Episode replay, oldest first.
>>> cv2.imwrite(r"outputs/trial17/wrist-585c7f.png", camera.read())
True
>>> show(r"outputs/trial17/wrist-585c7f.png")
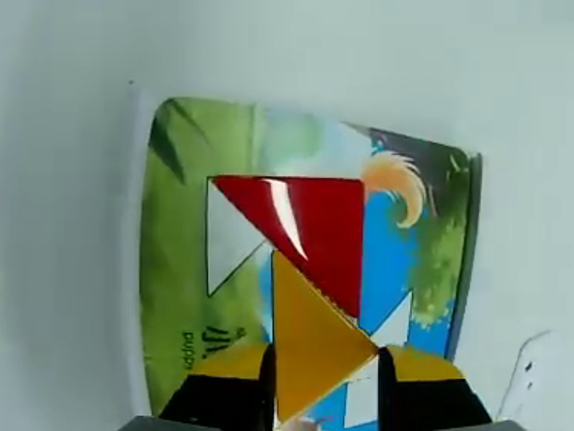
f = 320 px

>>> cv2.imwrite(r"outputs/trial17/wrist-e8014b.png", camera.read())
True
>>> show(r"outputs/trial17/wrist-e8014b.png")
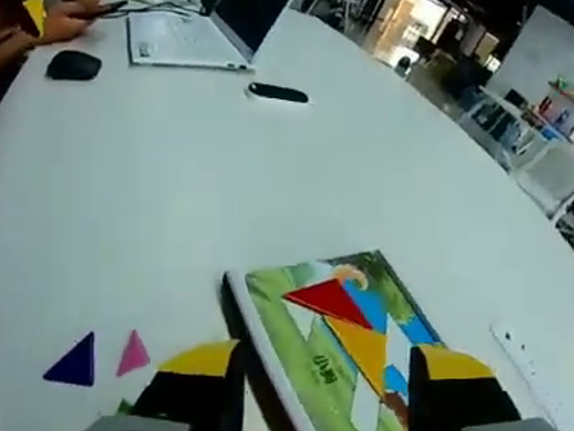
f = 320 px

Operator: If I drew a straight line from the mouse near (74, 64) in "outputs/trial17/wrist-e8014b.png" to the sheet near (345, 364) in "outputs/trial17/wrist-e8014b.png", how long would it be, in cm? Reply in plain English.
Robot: Looks like 54.6 cm.
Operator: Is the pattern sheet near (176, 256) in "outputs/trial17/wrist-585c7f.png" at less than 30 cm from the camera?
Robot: Yes
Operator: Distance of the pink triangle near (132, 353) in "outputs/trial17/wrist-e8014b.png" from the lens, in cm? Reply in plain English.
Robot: Estimated at 20.5 cm.
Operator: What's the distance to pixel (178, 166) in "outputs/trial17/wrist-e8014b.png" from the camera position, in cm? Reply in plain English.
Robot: Maybe 35.9 cm.
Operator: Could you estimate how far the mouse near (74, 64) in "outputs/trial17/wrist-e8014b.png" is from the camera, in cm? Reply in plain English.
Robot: 39.3 cm or so.
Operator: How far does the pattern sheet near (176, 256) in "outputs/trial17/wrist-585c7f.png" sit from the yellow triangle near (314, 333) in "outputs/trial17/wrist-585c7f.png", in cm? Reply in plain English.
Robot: About 6.1 cm.
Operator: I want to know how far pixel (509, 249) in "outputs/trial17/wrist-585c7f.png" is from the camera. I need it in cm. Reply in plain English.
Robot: The camera is 19.0 cm from pixel (509, 249) in "outputs/trial17/wrist-585c7f.png".
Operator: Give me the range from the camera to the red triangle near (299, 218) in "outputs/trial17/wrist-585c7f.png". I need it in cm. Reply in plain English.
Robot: 12.6 cm, roughly.
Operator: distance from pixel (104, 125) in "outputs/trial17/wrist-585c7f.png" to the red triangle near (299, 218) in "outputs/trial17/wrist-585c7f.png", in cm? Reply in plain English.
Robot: 9.5 cm
